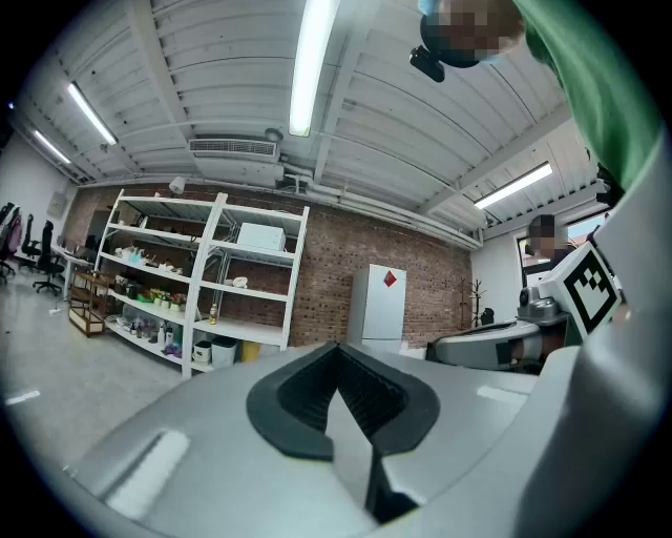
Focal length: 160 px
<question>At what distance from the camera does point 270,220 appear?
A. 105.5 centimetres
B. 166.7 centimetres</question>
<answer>B</answer>
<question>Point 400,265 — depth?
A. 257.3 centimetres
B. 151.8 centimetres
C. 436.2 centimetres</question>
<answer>A</answer>
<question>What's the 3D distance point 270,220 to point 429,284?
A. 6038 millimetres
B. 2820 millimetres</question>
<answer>B</answer>
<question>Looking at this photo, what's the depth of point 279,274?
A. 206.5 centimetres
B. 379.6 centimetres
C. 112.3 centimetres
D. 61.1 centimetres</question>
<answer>A</answer>
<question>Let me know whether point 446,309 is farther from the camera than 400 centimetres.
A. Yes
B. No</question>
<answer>B</answer>
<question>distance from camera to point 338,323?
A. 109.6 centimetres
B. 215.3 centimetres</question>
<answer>B</answer>
